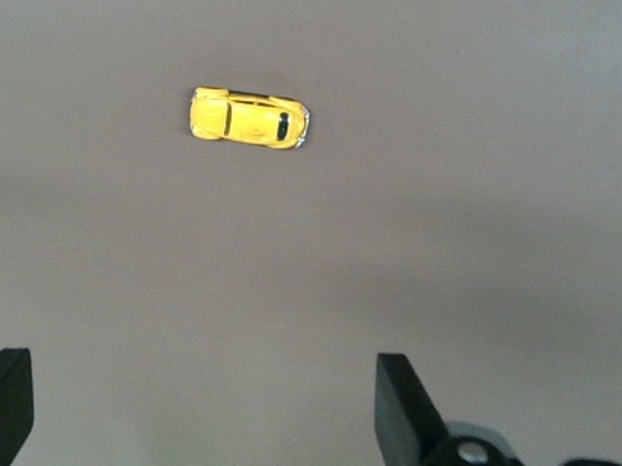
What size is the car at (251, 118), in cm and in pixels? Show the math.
True size ≈ 11.0 cm
Opposite edges: (189, 110), (309, 126)
Size in pixels = √((309 - 189)² + (126 - 110)²) = 121 px
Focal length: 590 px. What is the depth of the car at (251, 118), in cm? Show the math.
Distance = focal length · true size / size in pixels = 590 · 11.0 / 121 = 53.6 cm
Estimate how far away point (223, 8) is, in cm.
53.8
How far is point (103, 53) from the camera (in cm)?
55.4
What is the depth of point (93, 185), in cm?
58.2
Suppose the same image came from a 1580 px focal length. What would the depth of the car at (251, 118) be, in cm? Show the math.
Distance = focal length · true size / size in pixels = 1580 · 11.0 / 121 = 143.6 cm
